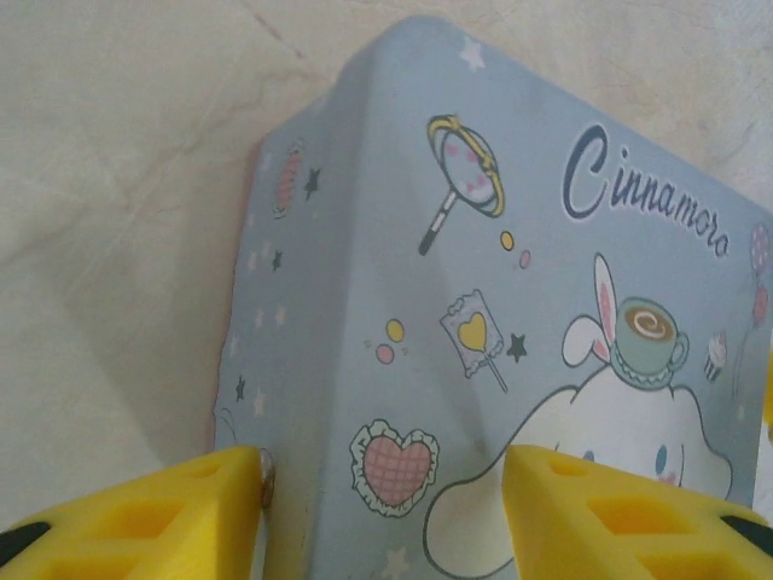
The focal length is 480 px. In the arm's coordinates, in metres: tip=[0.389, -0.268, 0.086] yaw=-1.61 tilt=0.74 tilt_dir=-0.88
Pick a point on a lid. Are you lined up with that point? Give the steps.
Lid: pixel (483, 302)
Spot straight below the gripper: (383, 471)
Gap right in the image ≈ 0.015 m
Gap up in the image ≈ 0.033 m
Image right, in the arm's axes = (cos(yaw), sin(yaw)) = (cos(-1.61), sin(-1.61)) = (-0.039, -0.999)
Image up, in the arm's axes = (-sin(yaw), cos(yaw)) = (0.999, -0.039)
Move = gap right × image right + gap up × image up = 0.015 × (-0.039, -0.999) + 0.033 × (0.999, -0.039) = (0.032, -0.016) m
Target = tip + move = (0.389, -0.268) + (0.032, -0.016) = (0.421, -0.284) m
Distance to move = √(0.032² + (-0.016)²) = 0.036 m
Lined up (within 0.02 m)? 0.036 ≥ 0.02, so no
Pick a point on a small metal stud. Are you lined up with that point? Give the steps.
Small metal stud: pixel (266, 475)
Spot straight below the gripper: (383, 471)
Gap right in the image ≈ -0.020 m
Gap up in the image ≈ -0.001 m
Image right, in the arm's axes = (cos(yaw), sin(yaw)) = (cos(-1.61), sin(-1.61)) = (-0.039, -0.999)
Image up, in the arm's axes = (-sin(yaw), cos(yaw)) = (0.999, -0.039)
Move = gap right × image right + gap up × image up = -0.020 × (-0.039, -0.999) + (-0.001) × (0.999, -0.039) = (0.000, 0.020) m
Target = tip + move = (0.389, -0.268) + (0.000, 0.020) = (0.389, -0.248) m
Distance to move = √(0.000² + 0.020²) = 0.02000 m
Lined up (within 0.02 m)? 0.02000 ≥ 0.02, so no
